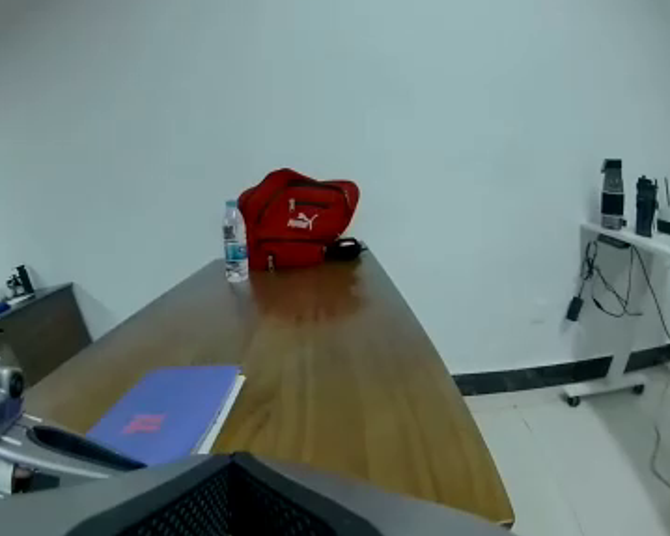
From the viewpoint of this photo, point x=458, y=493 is 16 cm away.
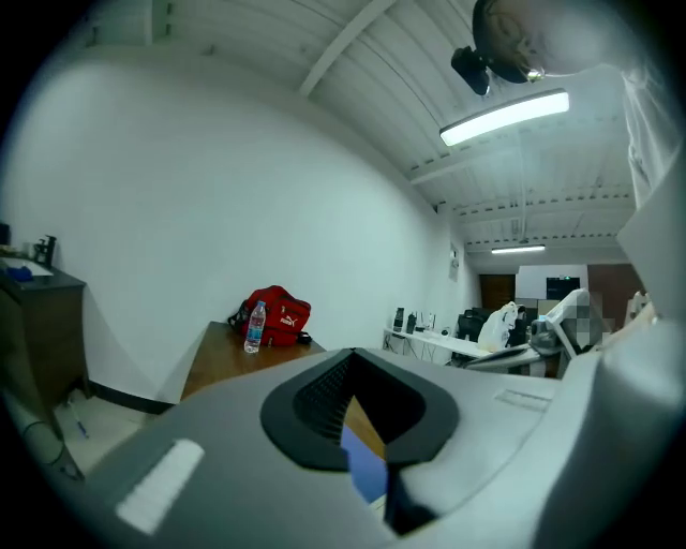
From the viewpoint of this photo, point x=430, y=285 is 225 cm away.
